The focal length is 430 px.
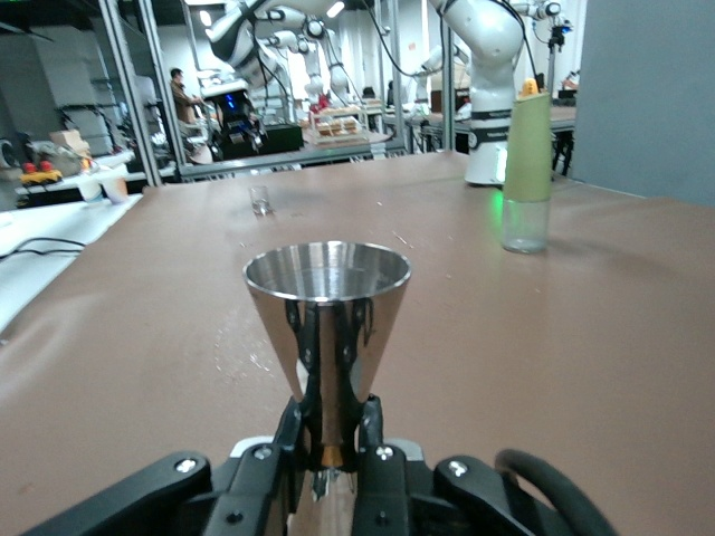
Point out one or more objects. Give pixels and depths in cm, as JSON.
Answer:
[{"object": "polished silvery metal cone-shaped cup", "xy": [326, 318], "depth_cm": 10.8}]

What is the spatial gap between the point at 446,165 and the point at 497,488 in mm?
1471

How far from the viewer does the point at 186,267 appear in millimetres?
777

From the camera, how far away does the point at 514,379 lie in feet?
1.335

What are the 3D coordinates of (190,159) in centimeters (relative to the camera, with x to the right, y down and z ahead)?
(-85.7, -57.1, 216.9)

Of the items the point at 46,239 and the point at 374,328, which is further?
the point at 46,239

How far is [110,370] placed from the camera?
482mm

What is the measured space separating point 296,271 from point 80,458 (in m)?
0.342

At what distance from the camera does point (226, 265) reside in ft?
2.507

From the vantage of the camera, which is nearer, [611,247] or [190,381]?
[190,381]

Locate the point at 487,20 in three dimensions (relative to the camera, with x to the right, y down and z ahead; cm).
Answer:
(28.2, -56.1, 95.5)

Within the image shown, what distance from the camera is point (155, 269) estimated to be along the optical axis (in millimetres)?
778

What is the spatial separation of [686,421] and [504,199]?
1.409 ft

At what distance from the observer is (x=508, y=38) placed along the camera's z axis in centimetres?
96.1

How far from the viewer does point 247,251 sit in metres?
0.827

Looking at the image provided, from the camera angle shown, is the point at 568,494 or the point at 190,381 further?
the point at 190,381

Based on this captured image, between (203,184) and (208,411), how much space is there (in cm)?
131.6

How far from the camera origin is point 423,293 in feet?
1.950
